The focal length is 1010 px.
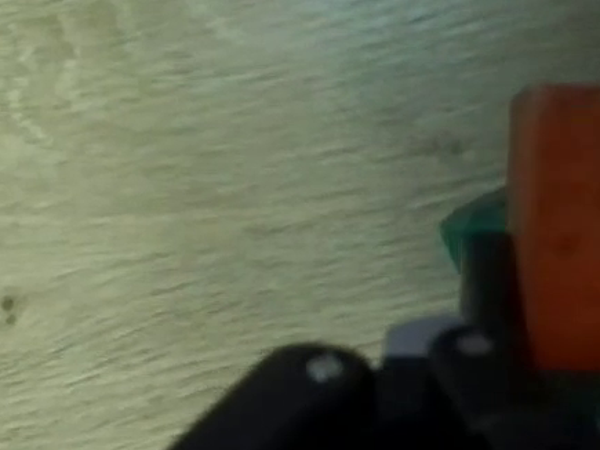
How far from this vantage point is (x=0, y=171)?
0.273 m

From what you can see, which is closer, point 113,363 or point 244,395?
point 244,395

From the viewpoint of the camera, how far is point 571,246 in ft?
0.493

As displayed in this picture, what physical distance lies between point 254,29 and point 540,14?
7.1cm

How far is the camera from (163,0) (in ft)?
0.852

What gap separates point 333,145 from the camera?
25.3 cm

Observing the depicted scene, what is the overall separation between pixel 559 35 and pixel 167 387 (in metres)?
0.134

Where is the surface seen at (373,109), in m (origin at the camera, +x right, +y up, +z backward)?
(0.018, 0.029, -0.250)

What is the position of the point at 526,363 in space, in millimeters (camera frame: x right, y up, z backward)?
(28, -17, -121)

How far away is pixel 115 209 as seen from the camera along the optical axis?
0.267 meters

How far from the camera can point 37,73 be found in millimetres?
269

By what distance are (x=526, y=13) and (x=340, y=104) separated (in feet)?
0.167

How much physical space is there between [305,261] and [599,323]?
0.385 ft

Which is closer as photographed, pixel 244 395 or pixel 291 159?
pixel 244 395

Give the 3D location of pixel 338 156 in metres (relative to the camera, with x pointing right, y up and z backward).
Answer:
(0.010, 0.017, -0.253)

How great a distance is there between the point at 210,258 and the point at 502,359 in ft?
0.489

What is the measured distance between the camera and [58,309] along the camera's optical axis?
0.274 metres

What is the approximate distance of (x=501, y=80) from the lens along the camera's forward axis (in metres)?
0.243

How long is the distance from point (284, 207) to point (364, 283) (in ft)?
0.091

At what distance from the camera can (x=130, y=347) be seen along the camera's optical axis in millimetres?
270
